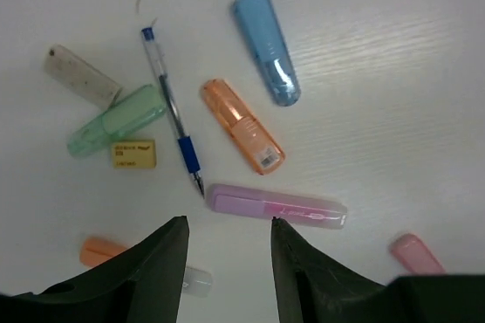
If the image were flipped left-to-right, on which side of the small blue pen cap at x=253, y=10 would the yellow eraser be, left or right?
right
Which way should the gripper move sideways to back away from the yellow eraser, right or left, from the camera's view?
right
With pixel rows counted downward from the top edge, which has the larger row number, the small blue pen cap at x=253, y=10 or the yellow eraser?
the yellow eraser
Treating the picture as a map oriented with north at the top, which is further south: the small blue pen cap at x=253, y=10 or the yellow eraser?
the yellow eraser
